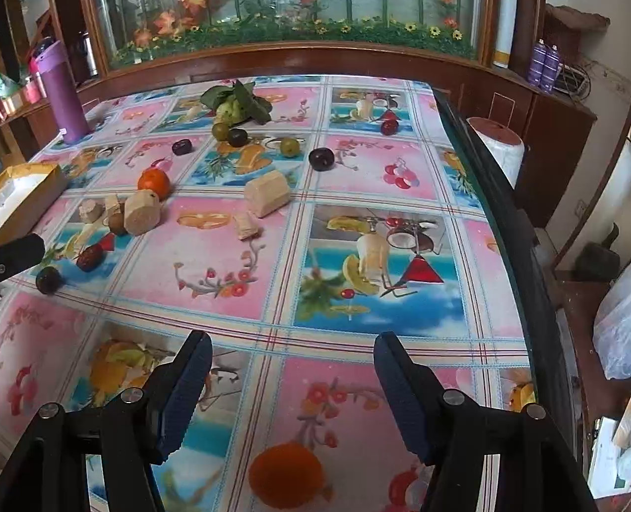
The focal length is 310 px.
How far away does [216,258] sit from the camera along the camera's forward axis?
0.24 m

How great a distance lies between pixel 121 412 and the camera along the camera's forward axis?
0.06 meters

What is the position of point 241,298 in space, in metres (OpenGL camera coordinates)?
(-0.053, -0.030, -0.211)

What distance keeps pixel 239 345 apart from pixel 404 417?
0.431 feet

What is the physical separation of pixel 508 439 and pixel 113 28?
5.896 ft

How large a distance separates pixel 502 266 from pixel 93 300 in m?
0.35

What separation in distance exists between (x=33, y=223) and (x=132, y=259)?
8.14 inches

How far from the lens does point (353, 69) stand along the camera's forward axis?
1.07 m

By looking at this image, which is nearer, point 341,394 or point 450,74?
point 341,394

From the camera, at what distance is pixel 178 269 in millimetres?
228

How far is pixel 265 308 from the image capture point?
0.21 meters

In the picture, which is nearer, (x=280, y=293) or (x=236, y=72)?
(x=280, y=293)

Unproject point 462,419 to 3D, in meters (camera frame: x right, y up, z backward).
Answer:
(0.039, -0.042, -0.065)

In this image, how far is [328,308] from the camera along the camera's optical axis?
0.21m

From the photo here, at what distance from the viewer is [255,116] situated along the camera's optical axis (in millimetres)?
391

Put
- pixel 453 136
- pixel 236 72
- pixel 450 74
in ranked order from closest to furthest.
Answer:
pixel 453 136 → pixel 450 74 → pixel 236 72

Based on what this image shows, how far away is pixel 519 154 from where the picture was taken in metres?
0.92

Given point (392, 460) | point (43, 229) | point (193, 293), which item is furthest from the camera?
point (43, 229)

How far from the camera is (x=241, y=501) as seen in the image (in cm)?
12.0

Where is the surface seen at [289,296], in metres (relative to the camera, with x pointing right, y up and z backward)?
(-0.018, -0.028, -0.213)

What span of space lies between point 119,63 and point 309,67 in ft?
3.17

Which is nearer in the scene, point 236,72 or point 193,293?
point 193,293

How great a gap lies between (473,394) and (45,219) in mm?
482
